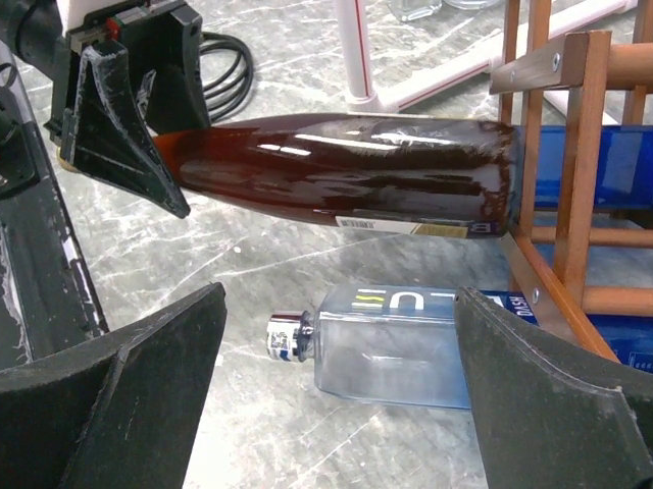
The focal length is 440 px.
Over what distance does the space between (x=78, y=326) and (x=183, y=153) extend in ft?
0.717

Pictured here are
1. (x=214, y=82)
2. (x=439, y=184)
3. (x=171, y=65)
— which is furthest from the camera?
(x=214, y=82)

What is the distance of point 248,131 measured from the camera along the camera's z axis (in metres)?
0.287

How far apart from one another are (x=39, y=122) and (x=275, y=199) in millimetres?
469

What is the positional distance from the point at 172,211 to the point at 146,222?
16.2 centimetres

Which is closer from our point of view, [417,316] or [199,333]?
[199,333]

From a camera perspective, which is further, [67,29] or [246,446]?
[246,446]

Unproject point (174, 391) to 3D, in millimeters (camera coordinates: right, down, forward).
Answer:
(-37, 36, 112)

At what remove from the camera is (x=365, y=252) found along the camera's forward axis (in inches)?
15.94

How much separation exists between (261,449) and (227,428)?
33 mm

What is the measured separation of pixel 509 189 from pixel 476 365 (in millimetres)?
148

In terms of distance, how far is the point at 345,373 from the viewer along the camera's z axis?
0.269 meters

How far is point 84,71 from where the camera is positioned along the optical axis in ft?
0.825

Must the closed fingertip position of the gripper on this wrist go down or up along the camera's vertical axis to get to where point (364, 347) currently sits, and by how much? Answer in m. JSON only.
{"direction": "down", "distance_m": 0.043}

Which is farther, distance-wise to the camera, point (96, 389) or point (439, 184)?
point (439, 184)

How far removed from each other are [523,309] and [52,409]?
24.0 cm

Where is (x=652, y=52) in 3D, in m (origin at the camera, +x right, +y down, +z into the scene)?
(0.131, -0.077, 0.168)

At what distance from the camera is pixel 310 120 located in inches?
10.87

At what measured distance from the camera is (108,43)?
25.1 centimetres

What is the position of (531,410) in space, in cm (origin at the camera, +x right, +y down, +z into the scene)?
(3.9, 3.2, 8.2)

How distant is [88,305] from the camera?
1.402 feet

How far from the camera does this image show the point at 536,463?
0.080 meters

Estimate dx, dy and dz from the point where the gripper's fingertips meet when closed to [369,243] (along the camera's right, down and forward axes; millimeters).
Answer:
(37, -18, 260)

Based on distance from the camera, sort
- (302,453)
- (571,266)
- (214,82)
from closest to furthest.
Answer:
(571,266) → (302,453) → (214,82)

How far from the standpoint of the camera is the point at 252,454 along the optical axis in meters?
0.334

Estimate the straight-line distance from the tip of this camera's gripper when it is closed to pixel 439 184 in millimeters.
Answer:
124

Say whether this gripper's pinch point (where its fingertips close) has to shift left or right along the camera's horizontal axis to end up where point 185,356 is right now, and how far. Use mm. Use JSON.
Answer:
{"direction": "left", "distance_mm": 41}
